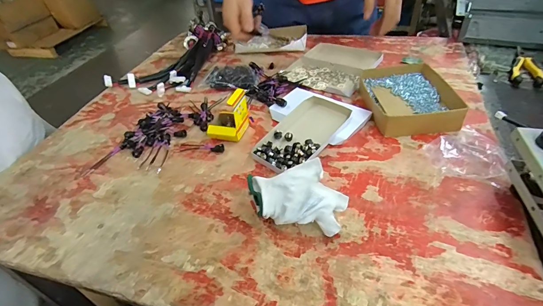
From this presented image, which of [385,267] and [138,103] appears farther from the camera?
[138,103]

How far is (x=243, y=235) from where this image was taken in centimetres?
40.9

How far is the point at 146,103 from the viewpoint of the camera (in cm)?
69.8

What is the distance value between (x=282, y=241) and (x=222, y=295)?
3.81 inches

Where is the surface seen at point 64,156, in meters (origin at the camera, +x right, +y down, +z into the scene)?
(-0.379, 0.006, 0.571)

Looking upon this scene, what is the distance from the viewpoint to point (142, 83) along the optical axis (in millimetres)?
756

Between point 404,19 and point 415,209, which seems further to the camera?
point 404,19

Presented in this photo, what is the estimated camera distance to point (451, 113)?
0.49 meters

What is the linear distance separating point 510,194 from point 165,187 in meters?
0.48

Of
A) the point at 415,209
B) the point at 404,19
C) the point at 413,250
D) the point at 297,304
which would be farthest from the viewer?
the point at 404,19

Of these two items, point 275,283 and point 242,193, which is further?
point 242,193

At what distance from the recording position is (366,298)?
33.3 cm

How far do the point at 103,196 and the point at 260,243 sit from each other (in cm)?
27.0

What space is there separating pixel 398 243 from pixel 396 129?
21.0 cm

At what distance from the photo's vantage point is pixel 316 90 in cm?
66.5

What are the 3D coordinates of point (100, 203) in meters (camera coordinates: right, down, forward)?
(-0.263, 0.077, 0.478)

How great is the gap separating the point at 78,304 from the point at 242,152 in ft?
1.58

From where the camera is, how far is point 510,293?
320mm

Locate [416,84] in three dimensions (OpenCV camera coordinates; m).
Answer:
(0.281, -0.133, 0.601)

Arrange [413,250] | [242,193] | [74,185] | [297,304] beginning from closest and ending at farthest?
[297,304] < [413,250] < [242,193] < [74,185]

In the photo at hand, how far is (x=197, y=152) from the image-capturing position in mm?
544

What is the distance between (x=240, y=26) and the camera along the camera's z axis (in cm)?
65.9

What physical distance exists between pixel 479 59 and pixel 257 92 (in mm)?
505
